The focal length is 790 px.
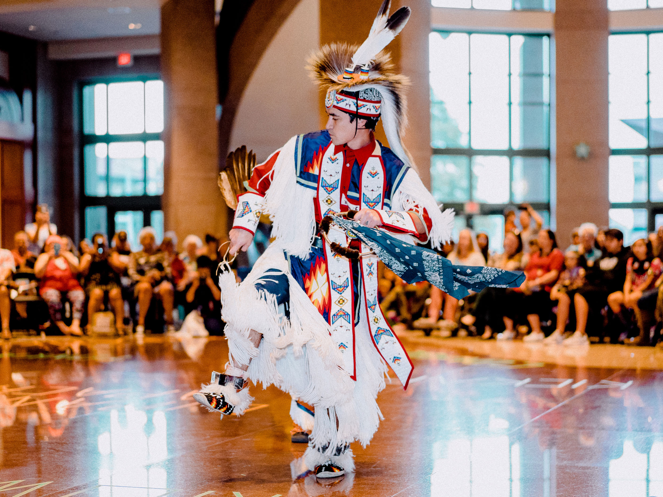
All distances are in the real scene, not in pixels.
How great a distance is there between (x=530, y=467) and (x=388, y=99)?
1.73 m

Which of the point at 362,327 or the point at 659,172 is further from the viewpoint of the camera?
the point at 659,172

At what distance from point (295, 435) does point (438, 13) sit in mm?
16405

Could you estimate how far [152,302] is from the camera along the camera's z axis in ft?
34.3

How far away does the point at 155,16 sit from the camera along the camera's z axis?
16710 mm

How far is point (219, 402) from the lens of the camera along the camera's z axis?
128 inches

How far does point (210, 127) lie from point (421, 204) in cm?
1201

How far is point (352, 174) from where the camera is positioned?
138 inches

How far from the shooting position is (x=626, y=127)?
19.3 metres

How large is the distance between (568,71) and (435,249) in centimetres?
1189

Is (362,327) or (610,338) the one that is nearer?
(362,327)

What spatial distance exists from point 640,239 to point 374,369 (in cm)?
593

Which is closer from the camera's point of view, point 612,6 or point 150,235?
point 150,235

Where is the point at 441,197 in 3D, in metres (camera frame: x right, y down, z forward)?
(2.76, -1.29, 19.92)

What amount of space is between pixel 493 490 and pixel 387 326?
2.89ft

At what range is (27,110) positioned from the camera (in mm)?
19248

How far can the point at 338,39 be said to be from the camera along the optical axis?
32.9 feet

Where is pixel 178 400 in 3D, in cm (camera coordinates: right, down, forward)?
(-99, 99, 515)

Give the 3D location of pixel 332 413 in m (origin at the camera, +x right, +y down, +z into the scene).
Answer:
(0.01, 0.70, 3.37)

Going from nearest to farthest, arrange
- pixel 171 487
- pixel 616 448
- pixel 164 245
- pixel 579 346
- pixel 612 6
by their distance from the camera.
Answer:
pixel 171 487 → pixel 616 448 → pixel 579 346 → pixel 164 245 → pixel 612 6

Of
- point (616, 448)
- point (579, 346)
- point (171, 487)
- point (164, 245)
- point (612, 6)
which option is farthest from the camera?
point (612, 6)

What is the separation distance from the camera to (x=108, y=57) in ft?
65.7

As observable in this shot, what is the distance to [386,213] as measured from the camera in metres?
3.39
